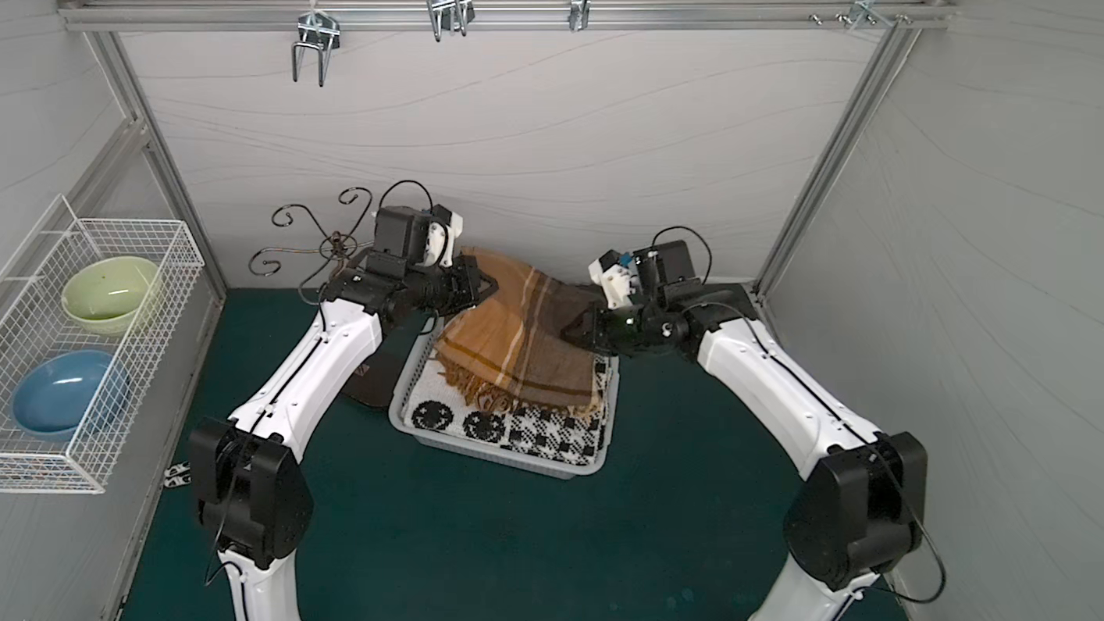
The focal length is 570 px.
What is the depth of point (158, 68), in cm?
89.2
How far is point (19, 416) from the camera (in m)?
0.626
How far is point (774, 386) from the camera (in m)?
0.543
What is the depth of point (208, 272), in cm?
119.1
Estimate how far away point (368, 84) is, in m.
0.907
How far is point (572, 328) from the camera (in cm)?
83.5
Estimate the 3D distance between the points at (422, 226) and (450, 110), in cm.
38.2
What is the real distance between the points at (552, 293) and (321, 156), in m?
0.483
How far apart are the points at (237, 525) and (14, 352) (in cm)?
38.7
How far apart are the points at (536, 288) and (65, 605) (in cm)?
80.4
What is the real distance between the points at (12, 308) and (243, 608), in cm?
43.8
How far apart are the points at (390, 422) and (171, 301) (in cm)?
35.8
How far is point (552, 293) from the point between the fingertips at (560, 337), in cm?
7.9
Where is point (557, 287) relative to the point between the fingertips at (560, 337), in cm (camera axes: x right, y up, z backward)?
0.1, 8.0, -3.9
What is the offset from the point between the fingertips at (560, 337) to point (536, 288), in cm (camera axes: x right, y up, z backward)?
-3.2, 7.7, -3.6
